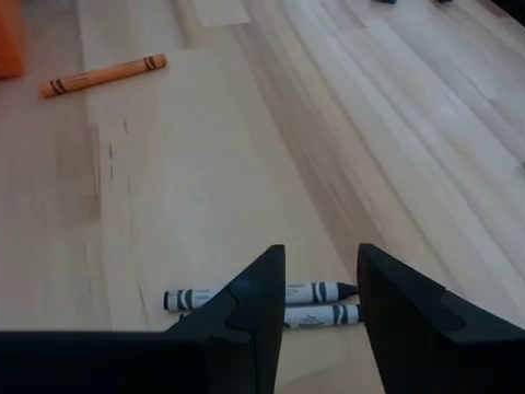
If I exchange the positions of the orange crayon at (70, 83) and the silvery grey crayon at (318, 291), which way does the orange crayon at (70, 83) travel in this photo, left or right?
Right
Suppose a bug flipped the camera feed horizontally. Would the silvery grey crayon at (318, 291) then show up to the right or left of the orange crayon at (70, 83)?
Left
